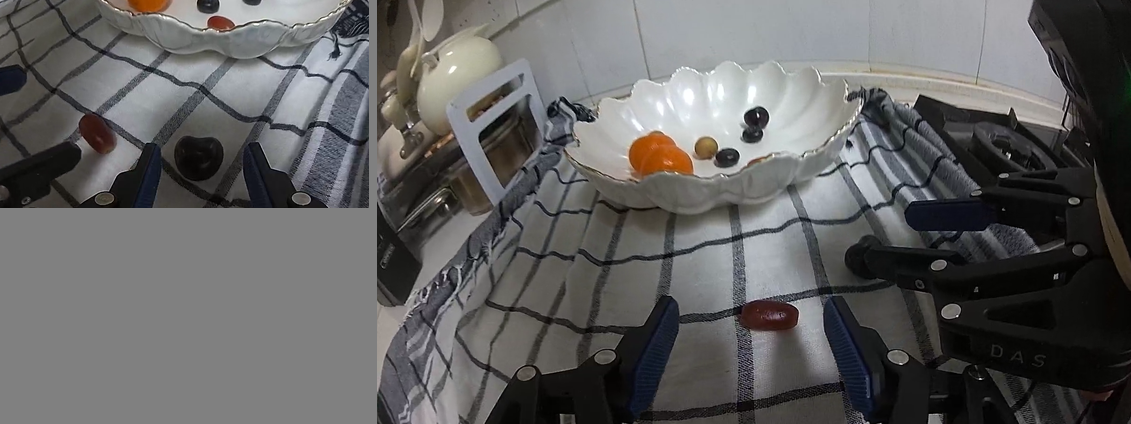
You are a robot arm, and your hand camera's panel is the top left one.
<question>How wide is the dark plum-like fruit at pixel (198, 157) from the gripper's point of view, in meters?</question>
<answer>roughly 0.029 metres</answer>
<question>Report the depth value at the dark plum-like fruit at pixel (198, 157). (Unit: meters)</question>
<answer>Depth: 0.144 metres.</answer>
